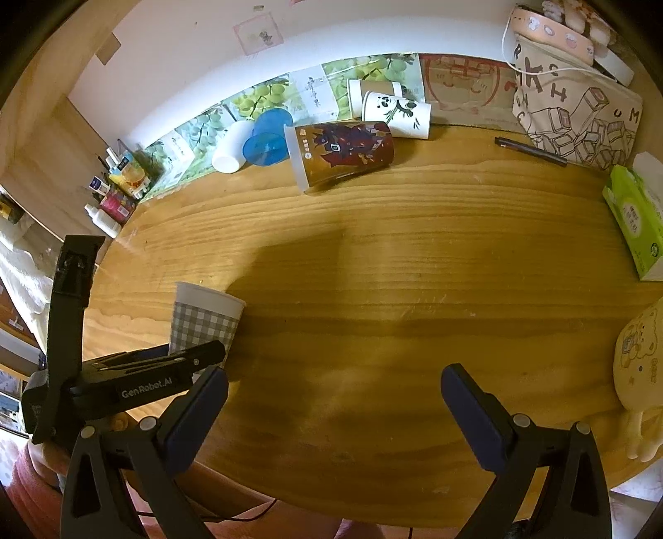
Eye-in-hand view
**Is the table seen at [373, 290] nearer the camera than point [328, 73], or is it the reverse?**
The table seen at [373, 290], by the look of it.

**Guess how far point [224, 463] is from the lens.**
Looks like 0.186 metres.

**Looking at this photo, what's the depth of the pen seen at [530, 151]?**
0.228 metres, roughly.

**what is distance of point [152, 333] to the camera**
Maybe 0.282 metres.

**What is the distance between the camera and point [171, 341]?**
Point [171, 341] sits about 0.181 metres away.

**Determine the distance from the pen seen at [530, 151] to the table seen at [373, 290].**
~0.295 metres

**Can you estimate how far point [504, 202] is from point [365, 315]?**
Just about 0.192 metres.

